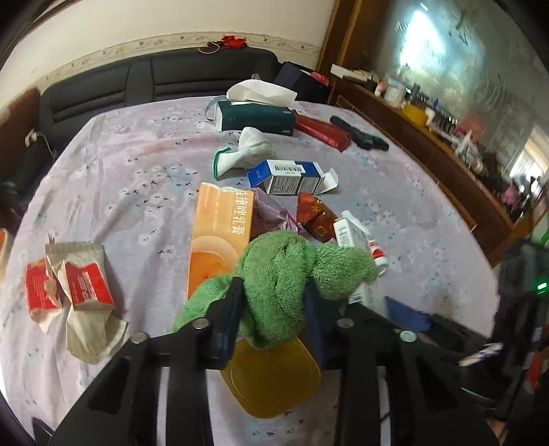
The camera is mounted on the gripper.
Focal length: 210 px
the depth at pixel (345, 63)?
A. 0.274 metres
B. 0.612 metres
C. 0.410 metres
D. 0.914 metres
D
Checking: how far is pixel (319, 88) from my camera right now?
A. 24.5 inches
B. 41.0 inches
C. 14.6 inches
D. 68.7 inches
B
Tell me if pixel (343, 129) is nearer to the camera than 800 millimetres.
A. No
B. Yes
B
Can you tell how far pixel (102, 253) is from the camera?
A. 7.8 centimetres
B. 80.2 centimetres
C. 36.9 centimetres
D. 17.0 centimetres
D
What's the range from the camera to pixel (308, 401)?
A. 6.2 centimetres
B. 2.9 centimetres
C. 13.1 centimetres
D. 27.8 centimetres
C
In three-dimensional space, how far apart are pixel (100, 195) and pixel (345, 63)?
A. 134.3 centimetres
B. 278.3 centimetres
A
